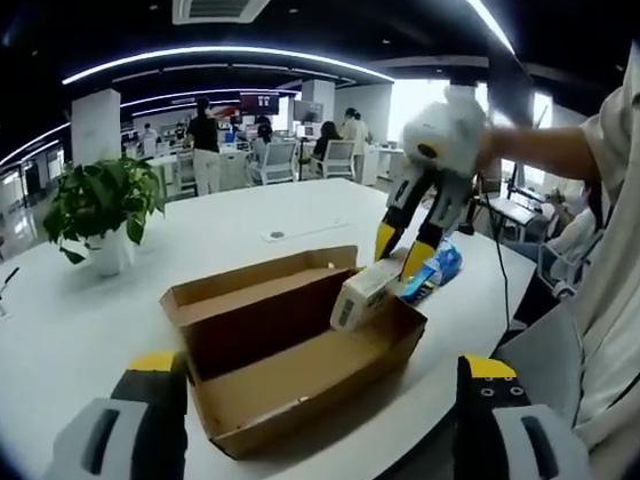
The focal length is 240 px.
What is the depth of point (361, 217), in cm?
85.2
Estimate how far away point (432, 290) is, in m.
0.492
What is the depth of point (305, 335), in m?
0.370
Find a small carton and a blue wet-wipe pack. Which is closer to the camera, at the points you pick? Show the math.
Small carton: at (364, 296), depth ~ 20.6 cm
Blue wet-wipe pack: at (440, 268), depth ~ 50.7 cm
Compare the depths: 20.6 < 50.7
Closer to the camera: small carton
